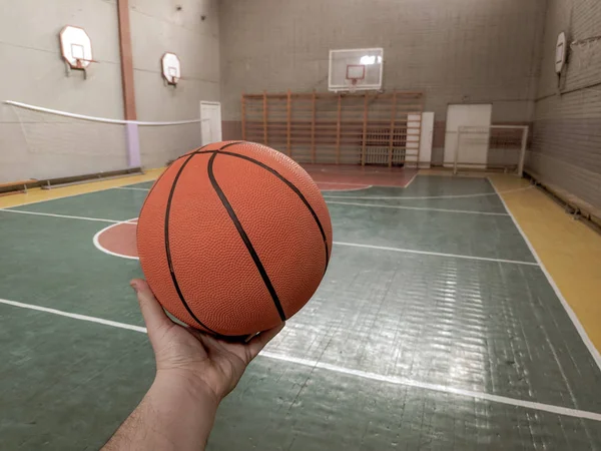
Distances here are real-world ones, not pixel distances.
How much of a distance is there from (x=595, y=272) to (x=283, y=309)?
3.64 meters

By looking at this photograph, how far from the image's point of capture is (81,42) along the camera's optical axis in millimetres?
8977

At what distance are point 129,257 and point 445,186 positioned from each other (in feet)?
23.0

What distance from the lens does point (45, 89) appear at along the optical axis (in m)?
8.36

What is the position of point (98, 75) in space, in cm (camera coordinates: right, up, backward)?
(-455, 338, -958)

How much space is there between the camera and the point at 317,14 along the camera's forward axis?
1335 cm

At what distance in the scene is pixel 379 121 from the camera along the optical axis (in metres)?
13.5

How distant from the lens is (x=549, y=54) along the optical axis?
1061 cm

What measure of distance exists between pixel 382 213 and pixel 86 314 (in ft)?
14.5

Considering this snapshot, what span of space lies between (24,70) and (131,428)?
9.03 meters

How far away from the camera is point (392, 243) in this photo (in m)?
4.84

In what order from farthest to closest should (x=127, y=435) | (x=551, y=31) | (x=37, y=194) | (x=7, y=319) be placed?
(x=551, y=31), (x=37, y=194), (x=7, y=319), (x=127, y=435)

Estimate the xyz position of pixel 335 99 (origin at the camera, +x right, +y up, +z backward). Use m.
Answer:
(1.12, 4.09, -13.82)

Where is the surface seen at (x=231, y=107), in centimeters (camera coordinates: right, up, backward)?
(-240, 412, -1485)

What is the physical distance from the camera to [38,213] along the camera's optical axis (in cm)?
598

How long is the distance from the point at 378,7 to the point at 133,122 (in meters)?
8.09

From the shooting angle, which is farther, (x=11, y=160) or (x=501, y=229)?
(x=11, y=160)

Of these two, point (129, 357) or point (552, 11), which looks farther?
point (552, 11)

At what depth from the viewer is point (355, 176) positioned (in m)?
10.9

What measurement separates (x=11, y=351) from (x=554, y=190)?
26.8ft

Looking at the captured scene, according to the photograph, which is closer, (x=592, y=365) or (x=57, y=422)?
(x=57, y=422)

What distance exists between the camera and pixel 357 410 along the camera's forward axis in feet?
6.67

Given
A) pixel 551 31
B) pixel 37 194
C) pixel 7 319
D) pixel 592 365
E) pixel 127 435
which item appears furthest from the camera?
pixel 551 31
